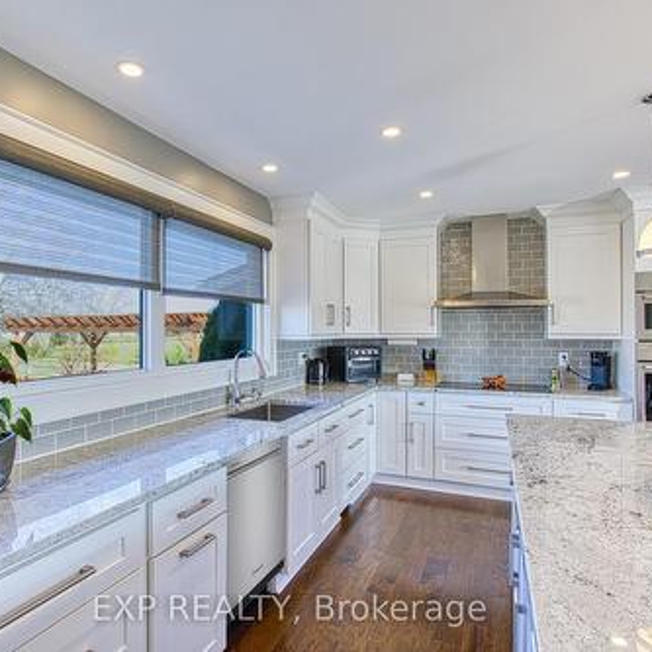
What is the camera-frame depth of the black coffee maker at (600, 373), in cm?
411.3
